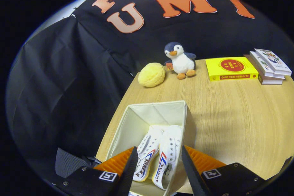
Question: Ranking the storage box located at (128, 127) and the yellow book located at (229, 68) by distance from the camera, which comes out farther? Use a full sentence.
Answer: Of the storage box located at (128, 127) and the yellow book located at (229, 68), the more remote from the camera is the yellow book.

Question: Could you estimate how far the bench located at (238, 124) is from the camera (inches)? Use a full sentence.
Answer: The distance from the camera to the bench located at (238, 124) is 11.1 in.

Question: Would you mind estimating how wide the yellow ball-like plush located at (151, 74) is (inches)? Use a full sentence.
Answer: The true width of the yellow ball-like plush located at (151, 74) is 6.0 in.

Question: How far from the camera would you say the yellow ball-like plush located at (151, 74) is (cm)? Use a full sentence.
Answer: Relative to the camera, the yellow ball-like plush located at (151, 74) sits at a depth of 54.9 cm.

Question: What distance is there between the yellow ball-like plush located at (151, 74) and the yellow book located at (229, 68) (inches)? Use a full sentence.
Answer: The distance from the yellow ball-like plush located at (151, 74) to the yellow book located at (229, 68) is 16.3 in.

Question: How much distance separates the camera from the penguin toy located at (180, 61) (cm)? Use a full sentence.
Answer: The camera is separated from the penguin toy located at (180, 61) by 49.8 cm.

